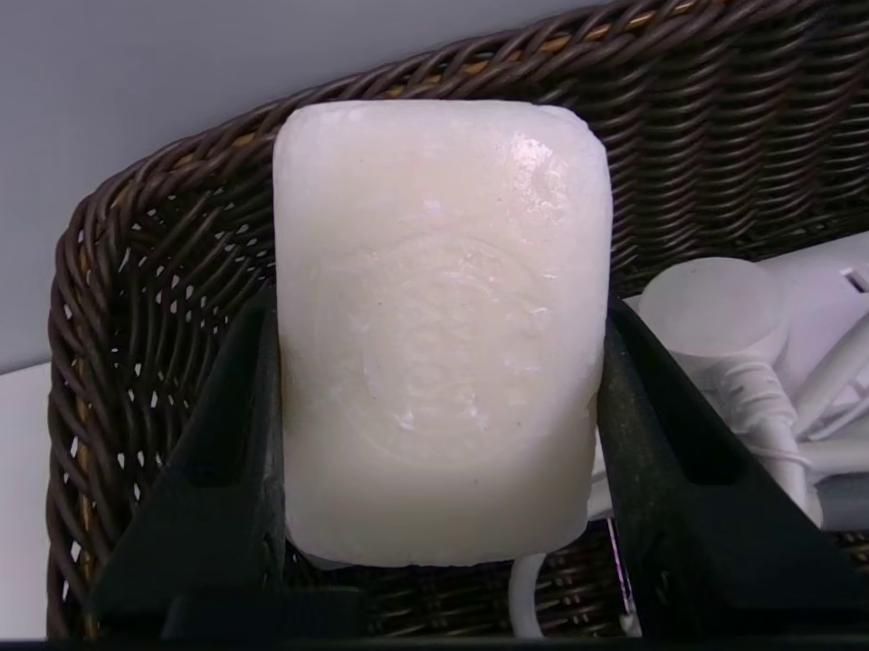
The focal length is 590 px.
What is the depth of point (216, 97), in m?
0.153
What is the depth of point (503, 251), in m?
0.098
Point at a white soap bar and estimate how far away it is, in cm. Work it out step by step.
Location: (445, 200)
Edge pixels: (441, 101), (447, 564)
Size in the image = √((447 − 441)² + (564 − 101)²) = 463 px
Physical size ≈ 8.3 cm
Distance = focal length × physical size / size in the image = 590 × 8.3 / 463 = 10.6 cm
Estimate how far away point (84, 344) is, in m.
0.139
